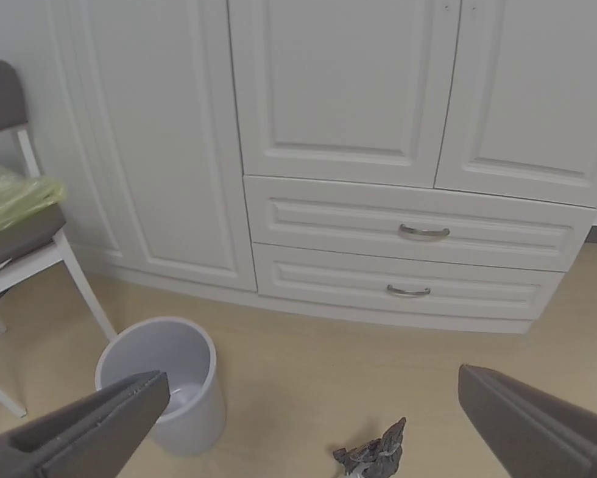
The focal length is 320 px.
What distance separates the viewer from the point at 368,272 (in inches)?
29.72

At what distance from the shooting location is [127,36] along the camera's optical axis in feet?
1.71

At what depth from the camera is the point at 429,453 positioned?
57.9cm

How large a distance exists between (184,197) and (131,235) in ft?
0.87

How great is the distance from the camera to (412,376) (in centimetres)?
73.9

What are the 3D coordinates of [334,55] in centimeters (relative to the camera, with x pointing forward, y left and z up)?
(48.8, -6.1, 31.5)

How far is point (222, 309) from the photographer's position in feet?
3.08

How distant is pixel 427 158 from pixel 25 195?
80.8 centimetres

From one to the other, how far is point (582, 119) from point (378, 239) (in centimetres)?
49.0

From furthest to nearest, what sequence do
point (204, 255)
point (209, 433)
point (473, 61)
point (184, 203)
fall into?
point (204, 255)
point (184, 203)
point (209, 433)
point (473, 61)

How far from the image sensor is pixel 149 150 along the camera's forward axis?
676 millimetres

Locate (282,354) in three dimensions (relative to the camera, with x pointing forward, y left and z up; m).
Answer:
(0.811, 0.041, -0.305)

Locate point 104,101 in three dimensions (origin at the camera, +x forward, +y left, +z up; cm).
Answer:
(61.9, 45.1, 31.0)

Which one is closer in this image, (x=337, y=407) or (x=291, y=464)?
(x=291, y=464)

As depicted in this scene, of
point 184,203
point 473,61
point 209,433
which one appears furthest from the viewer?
point 184,203

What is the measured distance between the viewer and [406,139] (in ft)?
1.81

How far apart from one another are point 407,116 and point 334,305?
1.733 ft

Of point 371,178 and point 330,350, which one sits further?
point 330,350

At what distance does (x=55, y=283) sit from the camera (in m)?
1.01

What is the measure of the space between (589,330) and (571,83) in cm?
81.9

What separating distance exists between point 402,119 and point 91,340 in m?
1.01

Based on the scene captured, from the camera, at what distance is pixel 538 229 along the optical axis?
589 millimetres

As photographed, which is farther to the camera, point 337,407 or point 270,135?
point 337,407
